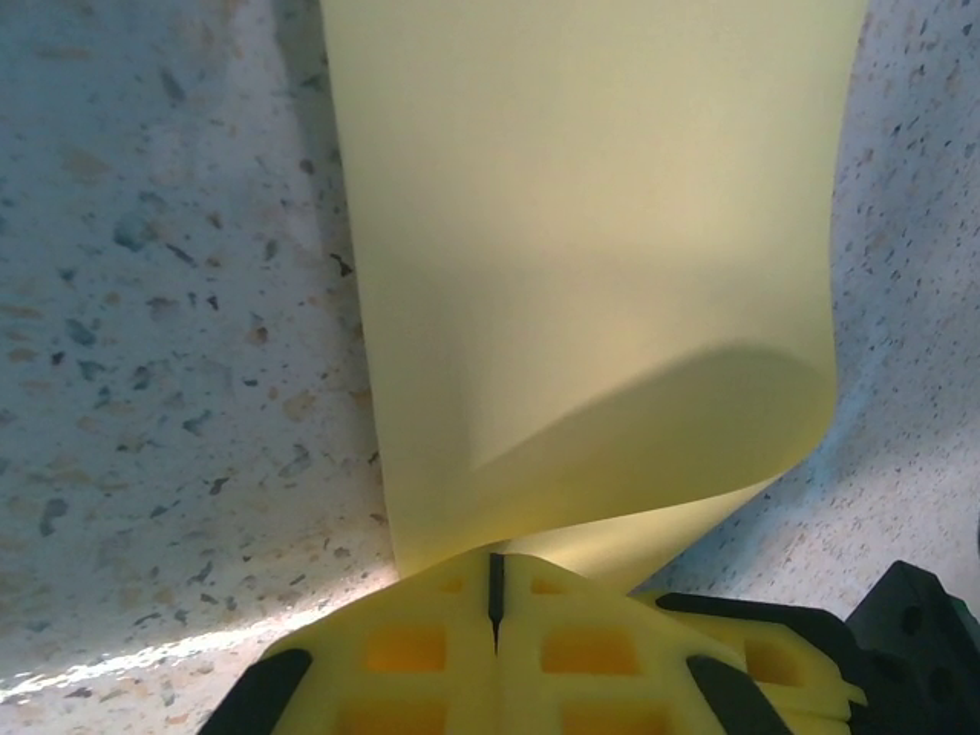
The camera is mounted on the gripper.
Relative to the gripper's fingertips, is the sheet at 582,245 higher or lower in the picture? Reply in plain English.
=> In the picture, the sheet at 582,245 appears higher than the gripper's fingertips.
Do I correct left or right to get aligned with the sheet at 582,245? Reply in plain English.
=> Pretty sure it's right.
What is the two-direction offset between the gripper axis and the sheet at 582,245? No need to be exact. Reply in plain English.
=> It's 12mm right and 49mm up.
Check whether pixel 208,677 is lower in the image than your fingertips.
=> Yes.
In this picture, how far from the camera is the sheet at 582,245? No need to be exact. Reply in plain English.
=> Around 89mm.
